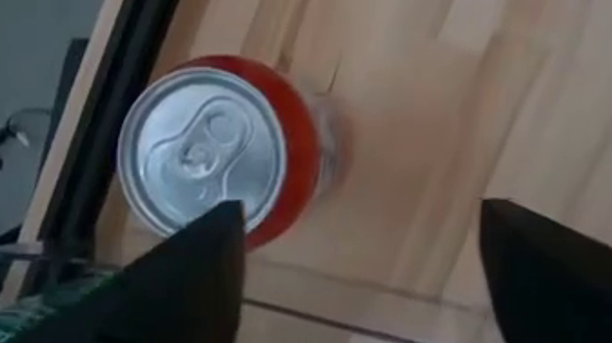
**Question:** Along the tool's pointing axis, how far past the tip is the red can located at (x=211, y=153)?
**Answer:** About 6.6 cm.

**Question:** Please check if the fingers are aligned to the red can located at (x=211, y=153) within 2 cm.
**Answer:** no

